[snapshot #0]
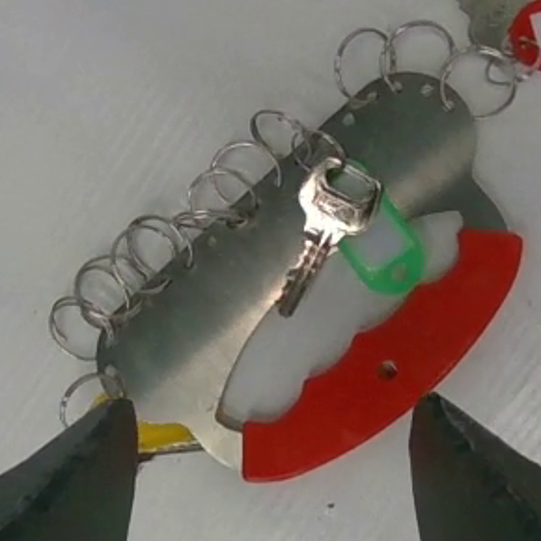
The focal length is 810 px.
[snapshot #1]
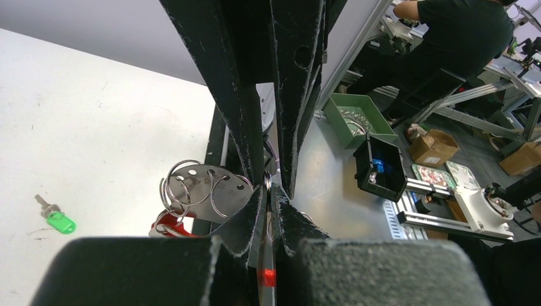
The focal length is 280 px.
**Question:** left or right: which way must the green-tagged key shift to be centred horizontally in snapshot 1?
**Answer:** right

